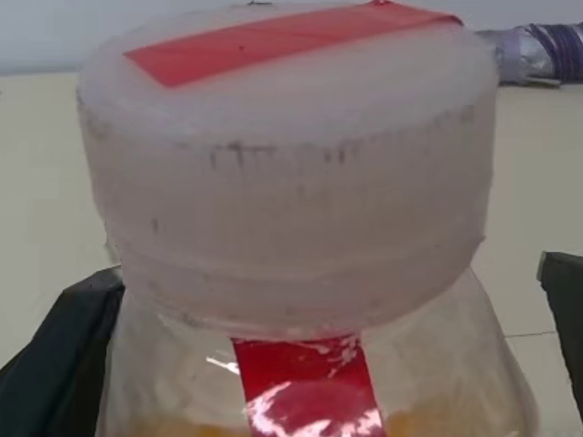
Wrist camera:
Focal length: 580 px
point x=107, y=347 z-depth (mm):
75
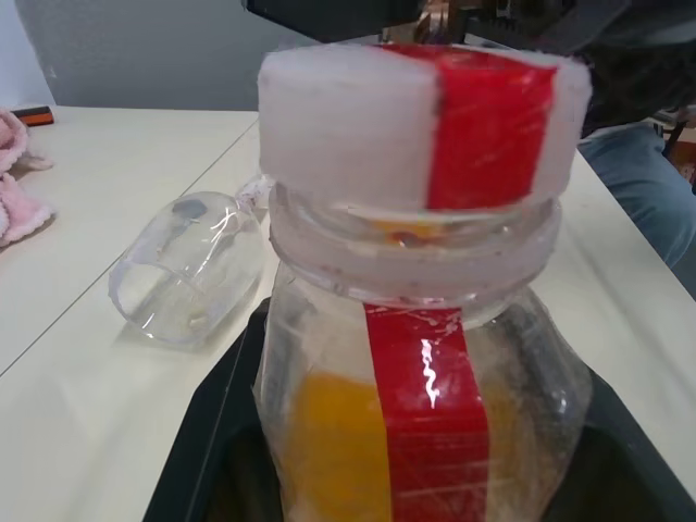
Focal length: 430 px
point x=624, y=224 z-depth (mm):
349
